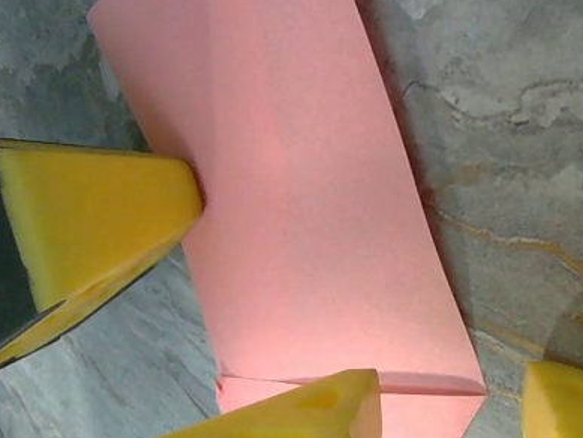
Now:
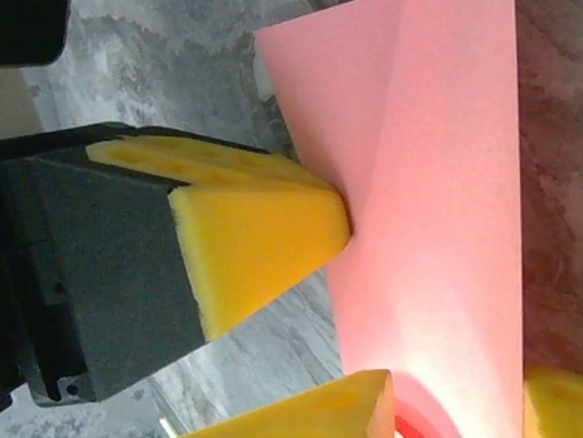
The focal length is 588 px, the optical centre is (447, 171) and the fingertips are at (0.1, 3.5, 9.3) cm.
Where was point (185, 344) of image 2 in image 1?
[13, 319]
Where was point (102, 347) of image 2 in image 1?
out of view
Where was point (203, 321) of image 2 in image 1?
[33, 290]
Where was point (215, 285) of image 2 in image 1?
[47, 249]
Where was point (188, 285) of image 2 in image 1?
[15, 251]
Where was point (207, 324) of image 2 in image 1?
[39, 292]
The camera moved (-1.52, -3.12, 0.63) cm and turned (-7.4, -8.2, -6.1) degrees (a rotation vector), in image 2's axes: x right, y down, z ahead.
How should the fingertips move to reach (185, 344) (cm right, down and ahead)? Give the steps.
In image 1: (13, 319)
Lens distortion: small
Without the rotation = (13, 319) rotated by (7.4, 8.2, 6.1) degrees = (130, 194)
Shift in y = 194 − 344 = -150 px
Pixels from centre = 194 − 171 = 23 px
Depth = (focal length × move down − pixels from centre × move ahead) / shift = (588 × (-3.12) − 23 × 0.63) / (-150) = (-1834.56 − 14.49) / (-150) = -1849.05 / (-150) = 12.3 cm
Right of the camera = (x − centre x) × depth / focal length = (185 − 447) × 12.3 / 588 = -5.5 cm
Down from the camera = (y − centre y) × depth / focal length = (344 − 171) × 12.3 / 588 = 3.6 cm
From the fingertips = (right, down, depth) − fingertips = (-5.5, 3.6, 12.3) − (0.1, 3.5, 9.3) = (-5.6, 0.1, 3.0) cm
Is that point where the fingertips would close? no
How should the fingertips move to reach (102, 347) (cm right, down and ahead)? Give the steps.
In image 1: out of view, so can't triangulate
Depth by eye ≈ 13.2 cm
Right of the camera = (x − centre x) × depth / focal length = (102 − 447) × 13.2 / 588 = -7.7 cm
Down from the camera = (y − centre y) × depth / focal length = (347 − 171) × 13.2 / 588 = 4.0 cm
From the fingertips = (right, down, depth) − fingertips = (-7.7, 4.0, 13.2) − (0.1, 3.5, 9.3) = (-7.8, 0.5, 3.9) cm
Is that point where the fingertips would close? no
